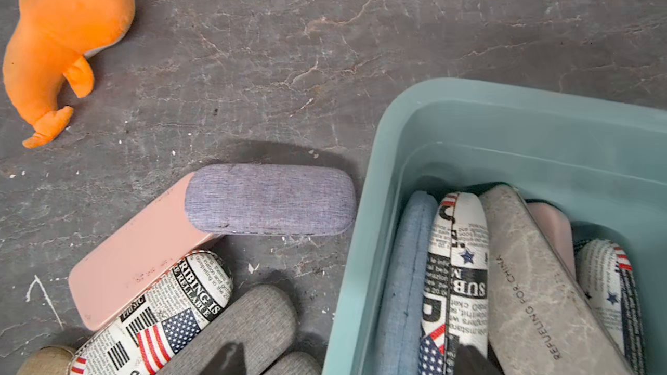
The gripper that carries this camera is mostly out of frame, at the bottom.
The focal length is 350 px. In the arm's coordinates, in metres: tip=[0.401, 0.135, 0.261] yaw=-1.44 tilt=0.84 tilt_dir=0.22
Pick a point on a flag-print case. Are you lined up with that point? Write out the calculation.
Flag-print case: pixel (459, 259)
Going straight down, the gripper lands at: (371, 336)
Offset right in the image ≈ 0.050 m
Offset up in the image ≈ 0.037 m
Image right, in the arm's axes = (cos(yaw), sin(yaw)) = (cos(-1.44), sin(-1.44)) = (0.130, -0.991)
Image up, in the arm's axes = (-sin(yaw), cos(yaw)) = (0.991, 0.130)
Move = offset right · image right + offset up · image up = 0.050 · (0.130, -0.991) + 0.037 · (0.991, 0.130) = (0.043, -0.045) m
Goal = tip + move = (0.401, 0.135) + (0.043, -0.045) = (0.444, 0.090) m
Length of the move = √(0.043² + (-0.045)²) = 0.062 m
Lined up (within 0.02 m)? 0.062 ≥ 0.02, so no
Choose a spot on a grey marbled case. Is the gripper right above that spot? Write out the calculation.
Grey marbled case: pixel (559, 323)
Going straight down, the gripper lands at: (371, 336)
Offset right in the image ≈ 0.117 m
Offset up in the image ≈ 0.005 m
Image right, in the arm's axes = (cos(yaw), sin(yaw)) = (cos(-1.44), sin(-1.44)) = (0.130, -0.991)
Image up, in the arm's axes = (-sin(yaw), cos(yaw)) = (0.991, 0.130)
Move = offset right · image right + offset up · image up = 0.117 · (0.130, -0.991) + 0.005 · (0.991, 0.130) = (0.020, -0.115) m
Goal = tip + move = (0.401, 0.135) + (0.020, -0.115) = (0.421, 0.020) m
Length of the move = √(0.020² + (-0.115)²) = 0.117 m
Lined up (within 0.02 m)? 0.117 ≥ 0.02, so no
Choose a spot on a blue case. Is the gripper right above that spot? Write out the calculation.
Blue case: pixel (404, 323)
Going straight down, the gripper lands at: (371, 336)
Offset right in the image ≈ 0.019 m
Offset up in the image ≈ 0.004 m
Image right, in the arm's axes = (cos(yaw), sin(yaw)) = (cos(-1.44), sin(-1.44)) = (0.130, -0.991)
Image up, in the arm's axes = (-sin(yaw), cos(yaw)) = (0.991, 0.130)
Move = offset right · image right + offset up · image up = 0.019 · (0.130, -0.991) + 0.004 · (0.991, 0.130) = (0.006, -0.018) m
Goal = tip + move = (0.401, 0.135) + (0.006, -0.018) = (0.407, 0.117) m
Length of the move = √(0.006² + (-0.018)²) = 0.019 m
Lined up (within 0.02 m)? 0.019 < 0.02, so yes
